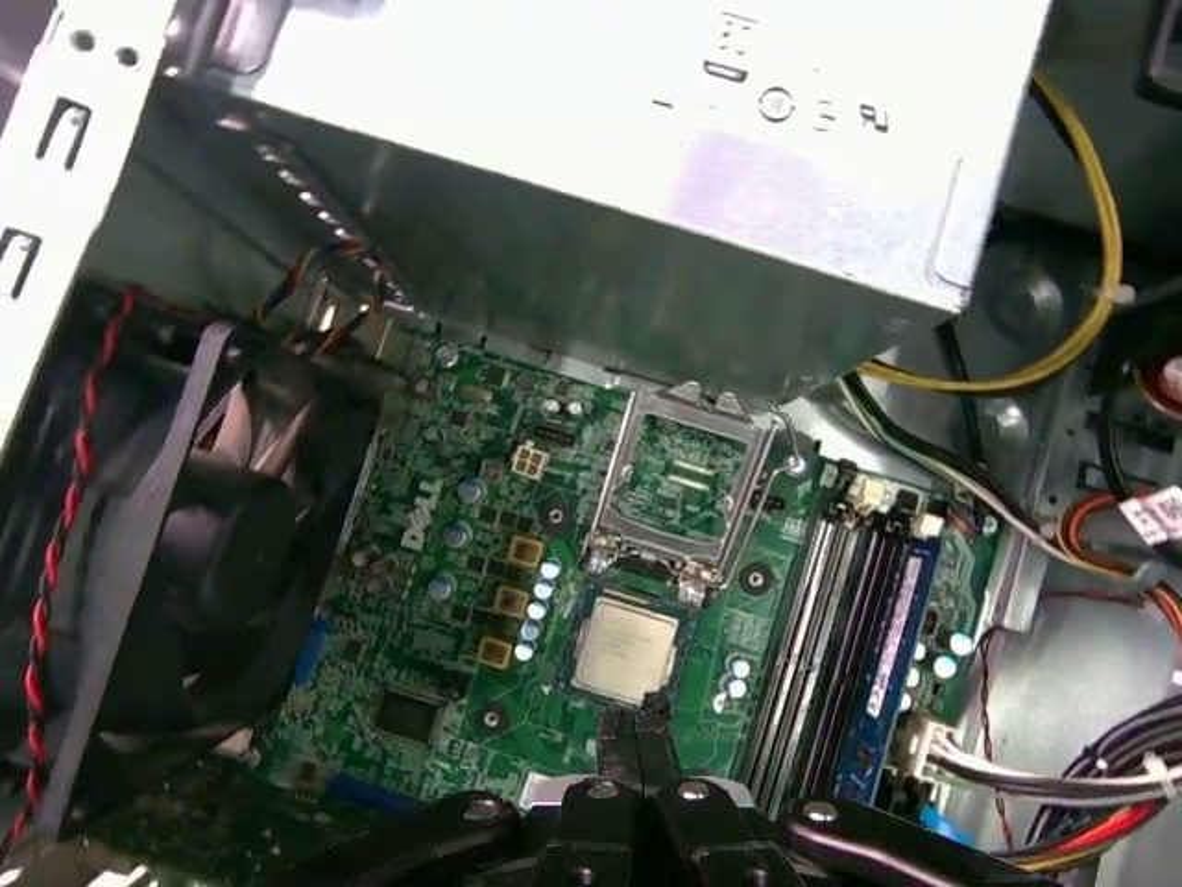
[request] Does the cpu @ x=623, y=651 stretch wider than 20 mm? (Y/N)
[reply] Y
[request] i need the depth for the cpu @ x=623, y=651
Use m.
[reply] 0.254
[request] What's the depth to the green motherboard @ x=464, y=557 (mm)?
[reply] 263
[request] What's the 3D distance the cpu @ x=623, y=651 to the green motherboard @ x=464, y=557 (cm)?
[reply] 6.5
